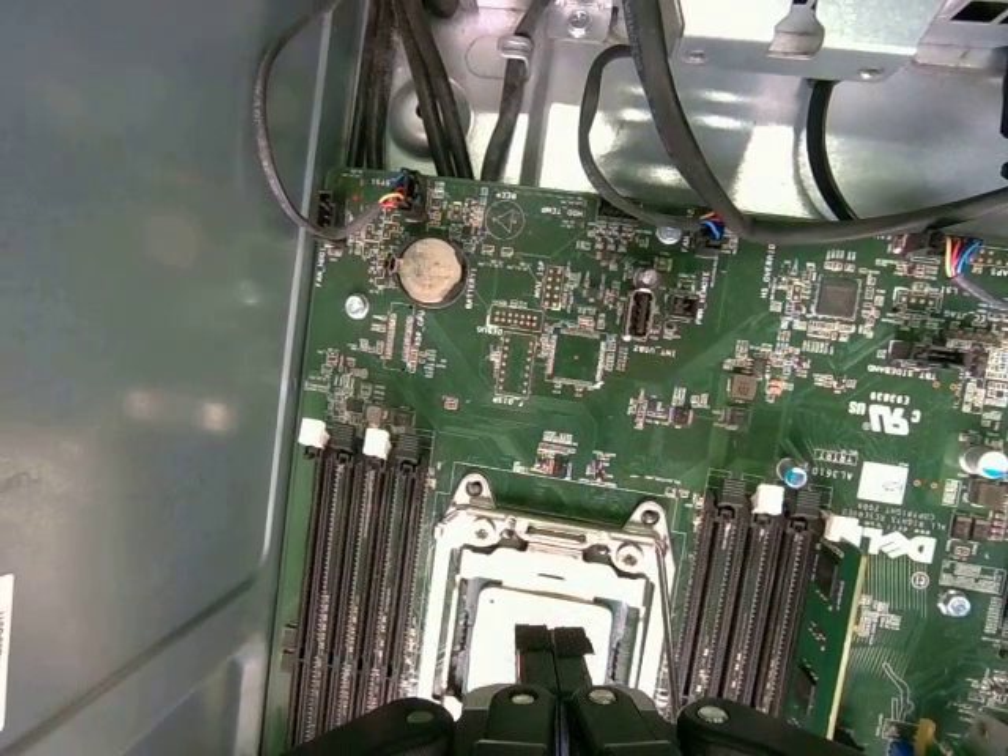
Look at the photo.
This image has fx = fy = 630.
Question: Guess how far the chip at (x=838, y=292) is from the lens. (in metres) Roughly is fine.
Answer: Around 0.18 m

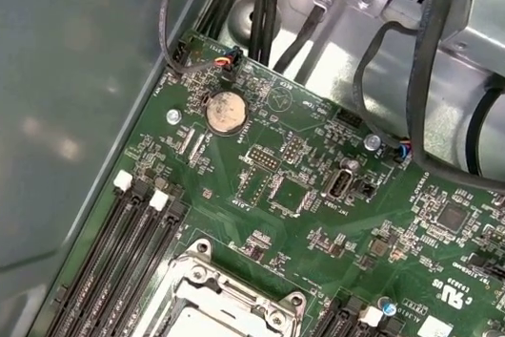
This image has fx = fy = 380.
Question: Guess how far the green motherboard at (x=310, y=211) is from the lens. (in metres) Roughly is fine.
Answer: Around 0.19 m

